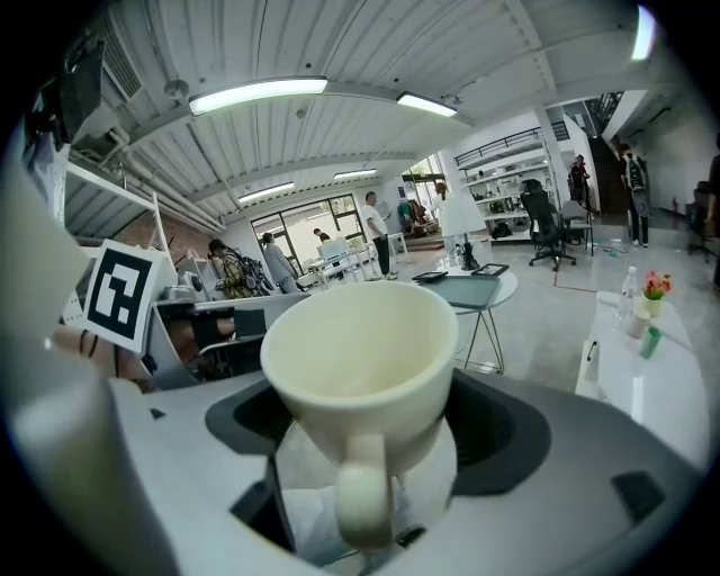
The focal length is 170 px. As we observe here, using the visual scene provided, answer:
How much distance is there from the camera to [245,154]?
1967 millimetres

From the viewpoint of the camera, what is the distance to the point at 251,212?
13.041 feet

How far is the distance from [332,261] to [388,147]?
3.233 metres

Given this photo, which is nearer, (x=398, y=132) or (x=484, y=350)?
(x=484, y=350)

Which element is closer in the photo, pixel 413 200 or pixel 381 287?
pixel 381 287

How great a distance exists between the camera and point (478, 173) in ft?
9.372

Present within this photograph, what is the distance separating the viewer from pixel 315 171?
3.466 m

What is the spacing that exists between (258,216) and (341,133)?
3173 mm

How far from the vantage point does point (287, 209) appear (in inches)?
173.61

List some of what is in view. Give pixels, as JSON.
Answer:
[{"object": "cup", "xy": [360, 354]}]

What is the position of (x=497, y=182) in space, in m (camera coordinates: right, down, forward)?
(2.591, -2.002, 2.445)

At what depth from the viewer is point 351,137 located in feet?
8.584

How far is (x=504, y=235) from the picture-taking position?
280.2cm

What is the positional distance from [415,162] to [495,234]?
2.989 m

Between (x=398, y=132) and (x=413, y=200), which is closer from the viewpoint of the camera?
(x=398, y=132)

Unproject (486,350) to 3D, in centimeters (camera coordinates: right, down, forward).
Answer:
(94.5, 48.7, 108.7)

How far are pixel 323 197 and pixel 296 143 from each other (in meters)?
2.402

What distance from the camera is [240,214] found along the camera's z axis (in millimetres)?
3826
